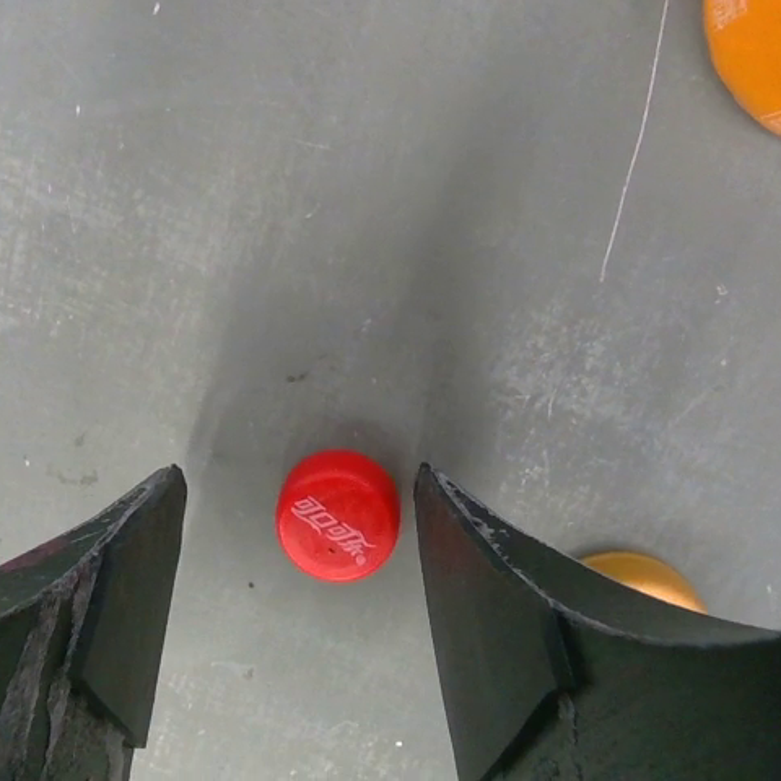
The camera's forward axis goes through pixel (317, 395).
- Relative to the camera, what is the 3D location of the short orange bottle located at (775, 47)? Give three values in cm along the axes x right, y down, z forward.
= (7.6, -5.8, 10.5)
